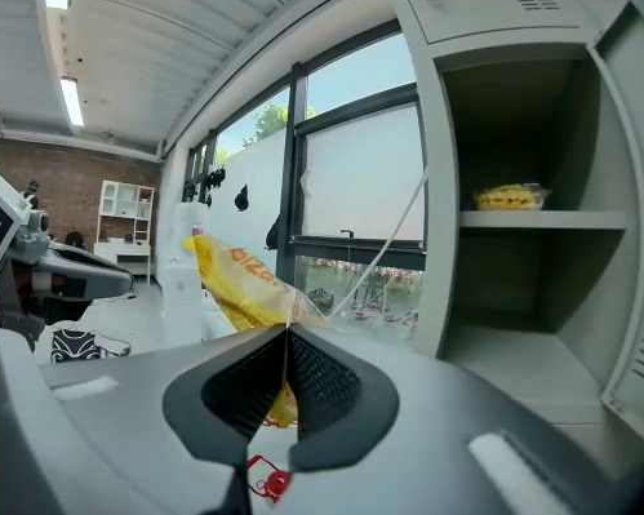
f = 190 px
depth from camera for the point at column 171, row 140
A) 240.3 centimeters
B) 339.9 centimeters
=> A)
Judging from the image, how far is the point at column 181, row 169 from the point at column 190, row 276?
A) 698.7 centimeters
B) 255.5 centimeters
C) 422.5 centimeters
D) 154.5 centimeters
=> B)
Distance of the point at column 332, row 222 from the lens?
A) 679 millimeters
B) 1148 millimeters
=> B)
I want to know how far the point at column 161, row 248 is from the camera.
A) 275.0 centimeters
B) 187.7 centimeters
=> A)
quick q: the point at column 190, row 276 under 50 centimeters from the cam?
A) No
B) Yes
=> A)
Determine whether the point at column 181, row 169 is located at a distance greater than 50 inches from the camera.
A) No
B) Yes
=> B)
